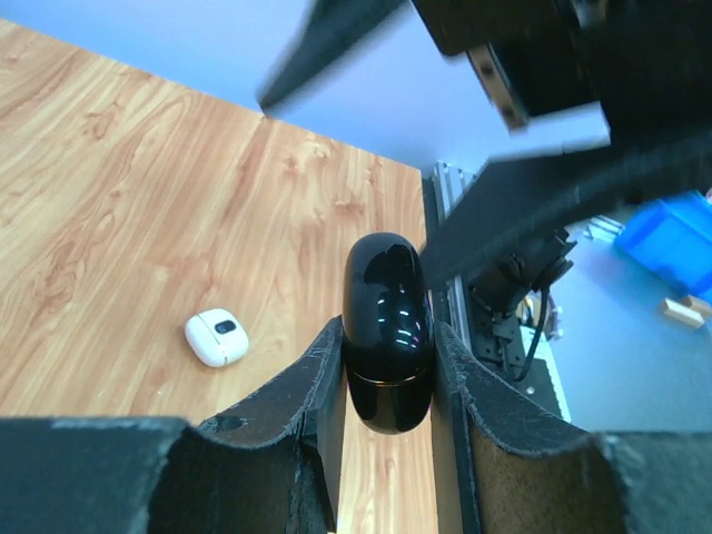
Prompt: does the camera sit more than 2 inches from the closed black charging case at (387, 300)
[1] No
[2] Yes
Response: 2

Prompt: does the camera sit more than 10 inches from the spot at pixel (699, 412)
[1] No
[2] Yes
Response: 2

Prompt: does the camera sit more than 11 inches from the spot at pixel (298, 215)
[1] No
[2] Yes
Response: 2

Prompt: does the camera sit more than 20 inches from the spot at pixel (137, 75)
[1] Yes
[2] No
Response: 1

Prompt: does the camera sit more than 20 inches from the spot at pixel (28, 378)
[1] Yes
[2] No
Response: 2

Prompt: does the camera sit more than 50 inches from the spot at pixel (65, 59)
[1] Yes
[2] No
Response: 2

